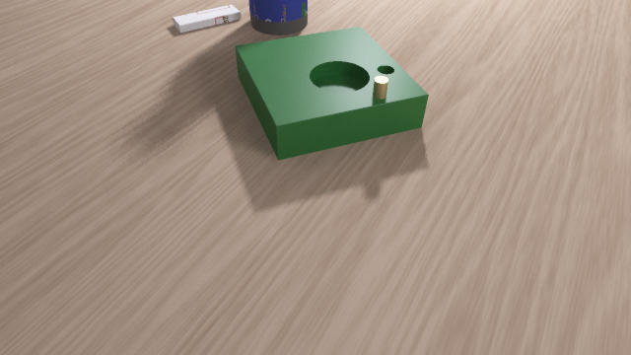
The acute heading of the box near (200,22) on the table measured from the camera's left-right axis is 31 deg.
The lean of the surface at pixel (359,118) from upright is 0 deg.
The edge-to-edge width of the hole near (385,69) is 15 mm.
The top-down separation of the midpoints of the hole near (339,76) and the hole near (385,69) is 41 mm.
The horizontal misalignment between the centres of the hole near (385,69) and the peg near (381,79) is 41 mm.
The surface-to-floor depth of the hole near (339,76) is 13 mm.
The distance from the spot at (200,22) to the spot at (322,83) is 196 mm.
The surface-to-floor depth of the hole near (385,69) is 7 mm.
